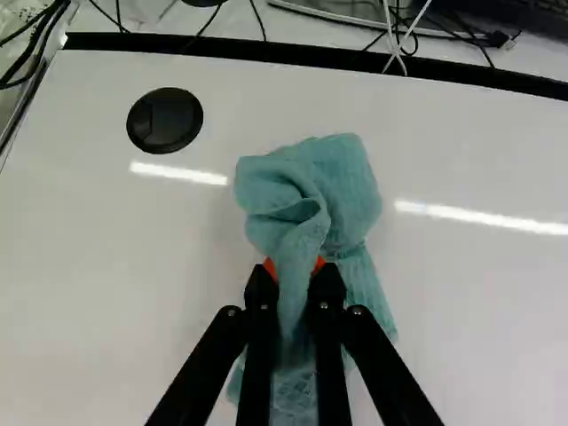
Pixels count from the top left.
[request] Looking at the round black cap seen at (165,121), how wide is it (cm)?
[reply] 8.9
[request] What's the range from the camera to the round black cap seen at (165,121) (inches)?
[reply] 9.5
